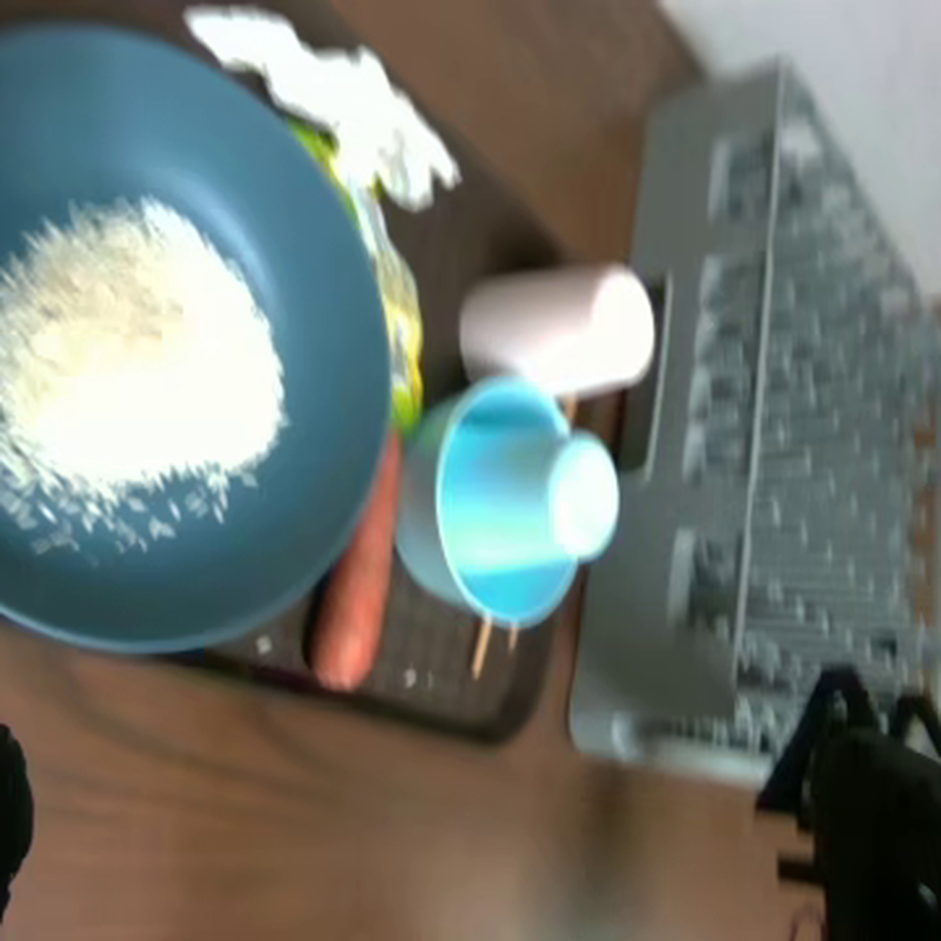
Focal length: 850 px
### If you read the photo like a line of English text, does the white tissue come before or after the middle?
before

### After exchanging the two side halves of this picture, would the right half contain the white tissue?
yes

